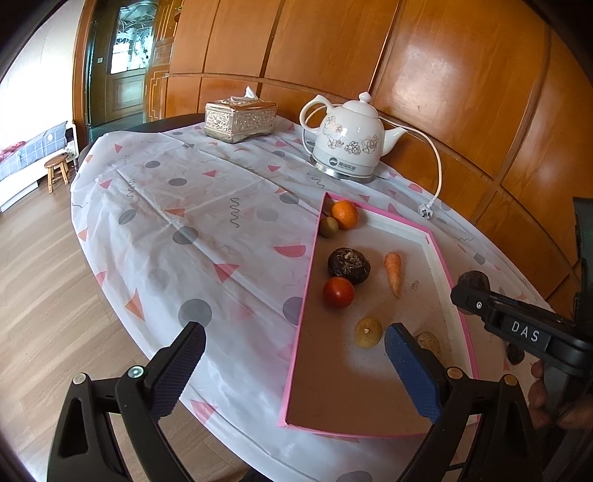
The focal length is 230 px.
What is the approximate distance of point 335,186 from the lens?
40.6cm

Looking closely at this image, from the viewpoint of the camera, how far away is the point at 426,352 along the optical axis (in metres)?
0.08

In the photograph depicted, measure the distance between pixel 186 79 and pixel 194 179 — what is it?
911 millimetres

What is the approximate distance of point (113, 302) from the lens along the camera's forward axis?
18.8cm

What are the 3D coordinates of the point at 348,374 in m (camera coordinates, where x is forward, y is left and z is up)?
(0.166, -0.044, -0.095)

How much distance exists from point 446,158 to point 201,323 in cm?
58.5

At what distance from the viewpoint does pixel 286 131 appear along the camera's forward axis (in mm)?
605

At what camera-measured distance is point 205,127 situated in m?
0.49

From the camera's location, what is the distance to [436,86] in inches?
13.27

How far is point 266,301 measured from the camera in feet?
0.67

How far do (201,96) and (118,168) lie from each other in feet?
2.34

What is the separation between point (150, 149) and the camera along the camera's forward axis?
1.297 ft

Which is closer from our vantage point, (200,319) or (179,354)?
(179,354)

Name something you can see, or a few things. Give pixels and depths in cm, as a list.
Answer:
- white floral kettle (348,147): 40.0 cm
- counter (208,223): 26.1 cm
- silver tissue box (241,121): 45.9 cm
- loose plug (426,212): 41.0 cm

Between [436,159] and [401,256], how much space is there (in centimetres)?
33.4

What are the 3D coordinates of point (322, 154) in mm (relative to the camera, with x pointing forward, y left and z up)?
(442, -59, 219)

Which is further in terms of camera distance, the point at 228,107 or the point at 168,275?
the point at 228,107

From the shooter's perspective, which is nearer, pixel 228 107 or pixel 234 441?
pixel 234 441
